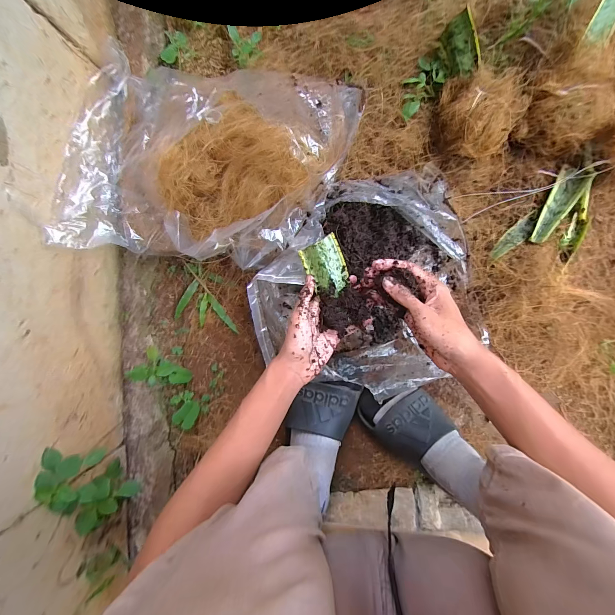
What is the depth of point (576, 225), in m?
0.443
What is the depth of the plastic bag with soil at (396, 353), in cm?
46.2
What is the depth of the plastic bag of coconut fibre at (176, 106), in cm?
41.3
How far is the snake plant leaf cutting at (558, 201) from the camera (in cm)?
44.4
